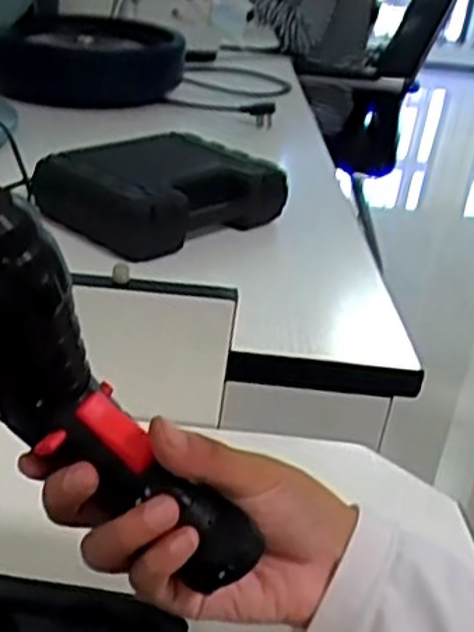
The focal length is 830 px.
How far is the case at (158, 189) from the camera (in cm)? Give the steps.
Endpoints: (46, 217), (286, 173)
Physical size ≈ 24.4 cm
Size in pixels = √((286 − 46)² + (217 − 173)²) = 244 px
Distance = focal length × physical size / size in pixels = 830 × 24.4 / 244 = 83.0 cm
